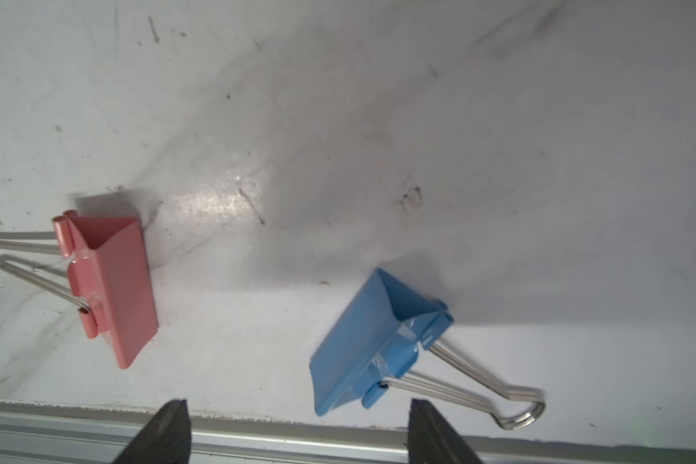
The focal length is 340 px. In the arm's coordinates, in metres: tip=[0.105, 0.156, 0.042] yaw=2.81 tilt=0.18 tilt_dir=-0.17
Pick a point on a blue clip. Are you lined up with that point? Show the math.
Blue clip: at (371, 342)
Spot straight below the gripper: (316, 336)
Offset right in the image ≈ 0.019 m
Offset up in the image ≈ 0.014 m
Image right, in the arm's axes = (cos(yaw), sin(yaw)) = (cos(2.81), sin(2.81)) = (-0.946, 0.326)
Image up, in the arm's axes = (-sin(yaw), cos(yaw)) = (-0.326, -0.946)
Move = offset right * image right + offset up * image up = 0.019 * (-0.946, 0.326) + 0.014 * (-0.326, -0.946) = (-0.023, -0.007) m
Target = tip + move = (0.105, 0.156) + (-0.023, -0.007) = (0.082, 0.149) m
Length of the move = sqrt((-0.023)^2 + (-0.007)^2) = 0.024 m
Lined up (within 0.02 m)? 0.024 >= 0.02, so no
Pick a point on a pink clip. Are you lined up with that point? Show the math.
Pink clip: at (111, 280)
Spot straight below the gripper: (316, 336)
Offset right in the image ≈ -0.064 m
Offset up in the image ≈ 0.026 m
Image right, in the arm's axes = (cos(yaw), sin(yaw)) = (cos(2.81), sin(2.81)) = (-0.946, 0.326)
Image up, in the arm's axes = (-sin(yaw), cos(yaw)) = (-0.326, -0.946)
Move = offset right * image right + offset up * image up = -0.064 * (-0.946, 0.326) + 0.026 * (-0.326, -0.946) = (0.052, -0.045) m
Target = tip + move = (0.105, 0.156) + (0.052, -0.045) = (0.157, 0.111) m
Length of the move = sqrt(0.052^2 + (-0.045)^2) = 0.069 m
Lined up (within 0.02 m)? 0.069 >= 0.02, so no
